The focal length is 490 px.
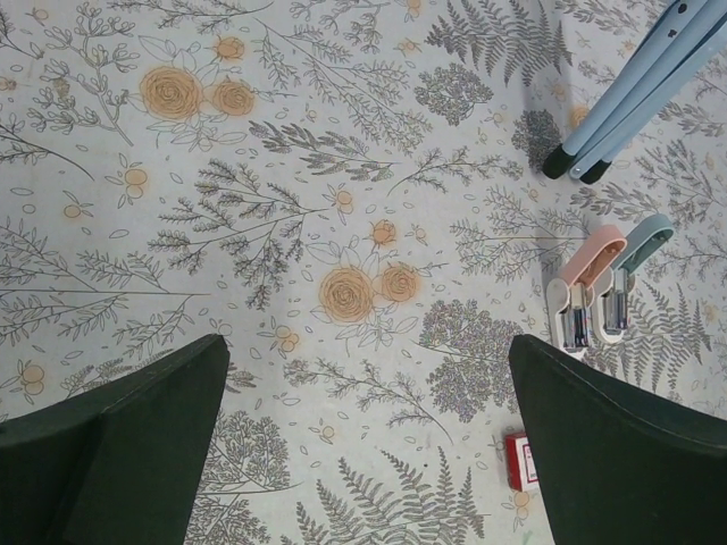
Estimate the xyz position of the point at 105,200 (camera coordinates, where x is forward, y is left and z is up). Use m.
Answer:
(0.308, 0.161, 0.045)

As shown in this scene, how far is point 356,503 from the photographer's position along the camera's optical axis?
31.7cm

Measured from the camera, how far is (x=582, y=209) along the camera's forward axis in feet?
1.405

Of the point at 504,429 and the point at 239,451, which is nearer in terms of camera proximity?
the point at 239,451

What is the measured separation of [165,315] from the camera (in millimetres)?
305

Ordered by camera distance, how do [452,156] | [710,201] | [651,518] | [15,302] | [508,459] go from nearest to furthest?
[651,518] → [15,302] → [508,459] → [452,156] → [710,201]

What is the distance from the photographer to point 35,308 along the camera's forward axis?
0.285 meters

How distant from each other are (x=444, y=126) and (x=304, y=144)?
12.0 centimetres

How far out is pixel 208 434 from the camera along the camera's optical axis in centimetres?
13.3

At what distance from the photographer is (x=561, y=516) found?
0.109 meters

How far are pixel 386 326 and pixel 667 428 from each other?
0.908 ft

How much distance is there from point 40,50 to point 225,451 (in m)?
0.279

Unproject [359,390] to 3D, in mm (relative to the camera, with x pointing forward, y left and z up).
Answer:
(333, 2, -80)

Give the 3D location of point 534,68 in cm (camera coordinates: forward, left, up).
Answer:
(44.5, -15.8, 18.8)

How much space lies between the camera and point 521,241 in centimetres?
40.0

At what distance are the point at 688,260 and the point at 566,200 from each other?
148mm

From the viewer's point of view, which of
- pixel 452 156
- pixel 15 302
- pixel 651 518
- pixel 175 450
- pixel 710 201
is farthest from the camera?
pixel 710 201

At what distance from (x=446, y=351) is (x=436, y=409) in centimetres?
4.2

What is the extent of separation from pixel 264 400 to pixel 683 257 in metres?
0.409

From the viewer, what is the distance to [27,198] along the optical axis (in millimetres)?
295

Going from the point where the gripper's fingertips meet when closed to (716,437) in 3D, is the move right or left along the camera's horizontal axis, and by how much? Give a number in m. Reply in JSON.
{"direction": "right", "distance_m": 0.048}

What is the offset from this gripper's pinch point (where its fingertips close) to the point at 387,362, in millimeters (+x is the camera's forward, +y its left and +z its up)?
(194, -15, -43)

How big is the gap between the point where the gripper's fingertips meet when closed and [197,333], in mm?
193

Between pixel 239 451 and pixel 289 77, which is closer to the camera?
pixel 239 451

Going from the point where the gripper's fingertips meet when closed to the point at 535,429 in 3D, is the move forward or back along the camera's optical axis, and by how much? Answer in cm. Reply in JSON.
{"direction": "back", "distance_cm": 2.4}

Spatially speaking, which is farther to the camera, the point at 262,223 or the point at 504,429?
the point at 504,429

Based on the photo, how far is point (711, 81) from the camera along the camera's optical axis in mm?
526
